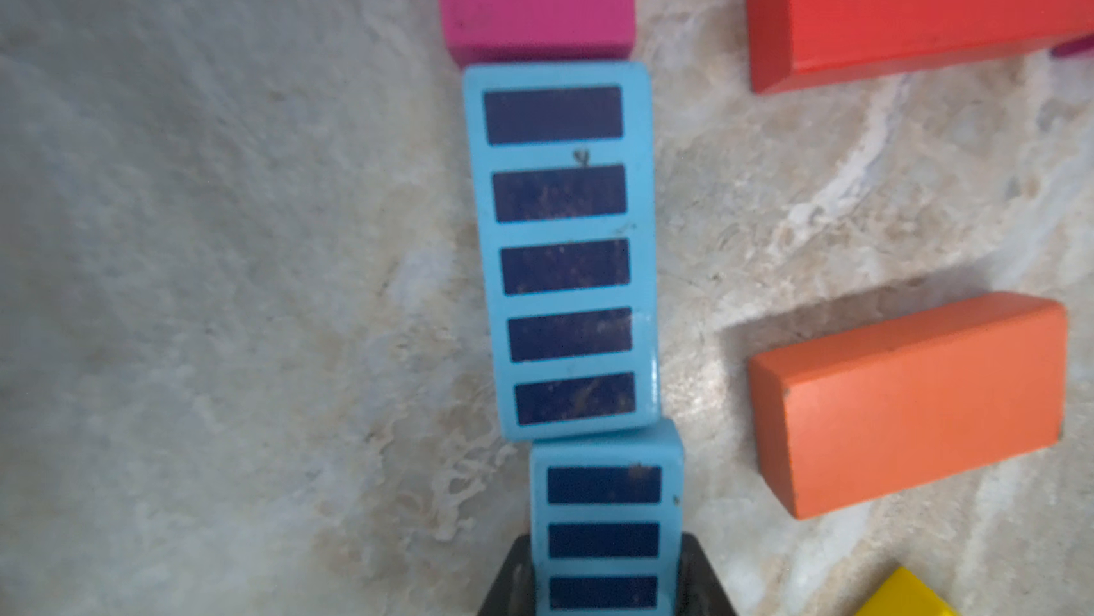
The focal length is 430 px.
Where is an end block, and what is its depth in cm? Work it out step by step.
Location: (604, 570)
Edges: (531, 552), (680, 552)
Span in the image = 680 - 531 = 149 px
Physical span: about 2.8 cm
Distance = focal length * physical span / span in the image = 430 * 2.8 / 149 = 8.1 cm
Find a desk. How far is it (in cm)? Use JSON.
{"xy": [200, 249], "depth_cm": 7.8}
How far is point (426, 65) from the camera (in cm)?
7.6
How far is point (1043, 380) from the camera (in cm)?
8.7
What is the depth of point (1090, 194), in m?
0.10
